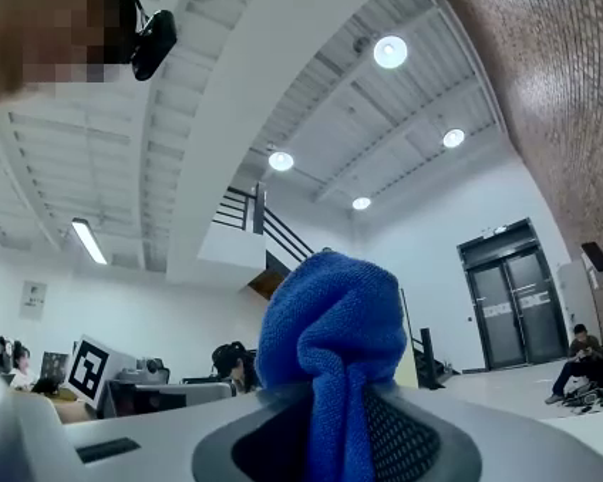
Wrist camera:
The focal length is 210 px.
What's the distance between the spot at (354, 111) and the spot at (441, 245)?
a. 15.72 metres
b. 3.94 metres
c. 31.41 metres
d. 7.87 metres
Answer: b
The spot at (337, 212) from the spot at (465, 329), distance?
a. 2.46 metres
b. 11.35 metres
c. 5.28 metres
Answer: c
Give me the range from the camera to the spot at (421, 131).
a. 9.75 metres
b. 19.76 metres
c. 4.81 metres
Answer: c
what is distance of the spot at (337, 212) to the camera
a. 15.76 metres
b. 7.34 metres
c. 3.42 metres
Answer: b
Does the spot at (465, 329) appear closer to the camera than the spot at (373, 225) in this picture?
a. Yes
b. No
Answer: a
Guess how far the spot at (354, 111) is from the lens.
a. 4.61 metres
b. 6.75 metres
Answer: a
